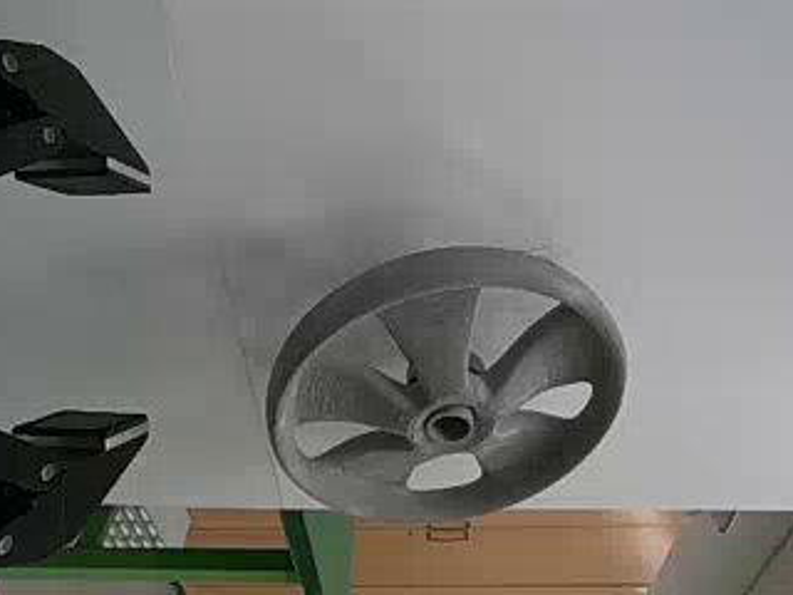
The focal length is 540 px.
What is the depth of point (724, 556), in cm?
153.0
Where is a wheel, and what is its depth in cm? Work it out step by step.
Position in the image: (444, 328)
Edges: (268, 385), (623, 385)
Size in the image = 623 - 268 = 355 px
True size ≈ 26.8 cm
Depth = focal length × true size / size in the image = 540 × 26.8 / 355 = 40.8 cm
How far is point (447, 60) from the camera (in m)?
0.375
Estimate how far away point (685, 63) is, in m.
0.370
